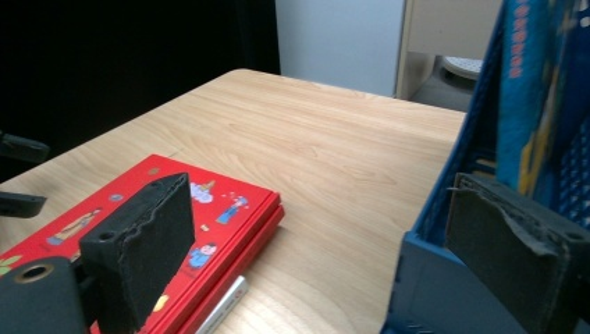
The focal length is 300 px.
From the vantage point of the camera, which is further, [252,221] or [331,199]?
[331,199]

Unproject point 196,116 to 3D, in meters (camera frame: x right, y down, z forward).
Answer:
(-0.154, -0.081, 0.481)

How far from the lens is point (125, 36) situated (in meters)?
1.31

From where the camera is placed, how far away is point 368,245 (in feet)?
0.85

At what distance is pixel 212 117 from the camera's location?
471 mm

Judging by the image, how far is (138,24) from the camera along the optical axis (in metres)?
1.33

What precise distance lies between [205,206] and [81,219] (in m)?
0.11

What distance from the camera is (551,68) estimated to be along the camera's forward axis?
0.482 feet

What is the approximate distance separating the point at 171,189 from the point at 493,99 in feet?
1.12

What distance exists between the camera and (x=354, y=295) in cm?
22.6

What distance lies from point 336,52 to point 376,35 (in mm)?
251

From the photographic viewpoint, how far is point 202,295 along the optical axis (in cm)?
20.3

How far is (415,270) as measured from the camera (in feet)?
0.51

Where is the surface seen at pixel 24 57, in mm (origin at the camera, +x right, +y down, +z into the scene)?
(-954, -387, 1063)

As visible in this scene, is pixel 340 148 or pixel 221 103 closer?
pixel 340 148

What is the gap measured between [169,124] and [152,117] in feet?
0.16

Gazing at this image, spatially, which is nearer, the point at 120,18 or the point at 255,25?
the point at 120,18
